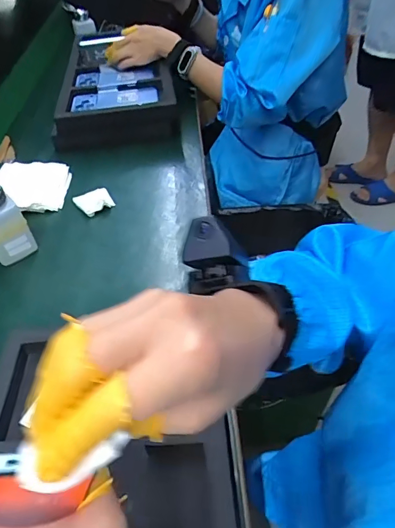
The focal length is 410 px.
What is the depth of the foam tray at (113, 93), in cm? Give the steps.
Edges: (54, 111), (179, 111)
Actual size ≈ 25.5 cm
Size in pixels = 179 − 54 = 125 px
Depth = focal length × actual size / size in pixels = 410 × 25.5 / 125 = 83.6 cm
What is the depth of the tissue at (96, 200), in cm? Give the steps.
Edges: (77, 208), (109, 194)
Actual size ≈ 5.4 cm
Size in pixels = √((109 − 77)² + (208 − 194)²) = 35 px
Depth = focal length × actual size / size in pixels = 410 × 5.4 / 35 = 63.3 cm
